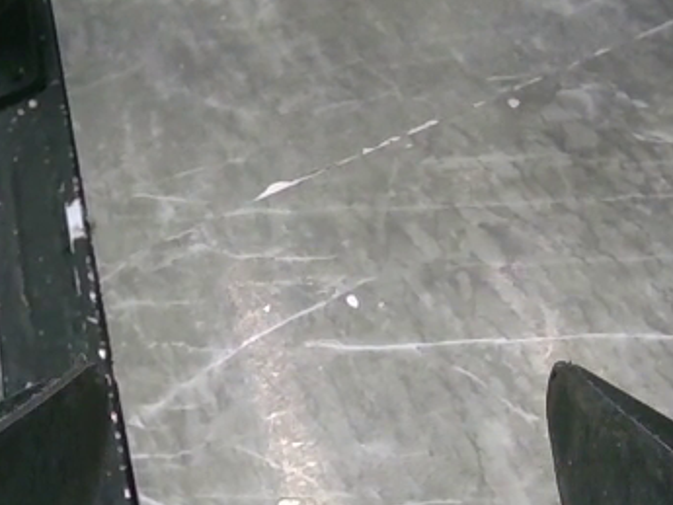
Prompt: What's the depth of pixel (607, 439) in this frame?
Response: 112 millimeters.

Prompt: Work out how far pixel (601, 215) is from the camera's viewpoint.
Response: 379 millimeters.

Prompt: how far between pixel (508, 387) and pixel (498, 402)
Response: 9 millimeters.

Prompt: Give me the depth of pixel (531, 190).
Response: 396 millimeters.

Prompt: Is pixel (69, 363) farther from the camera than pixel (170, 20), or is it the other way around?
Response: Pixel (170, 20).

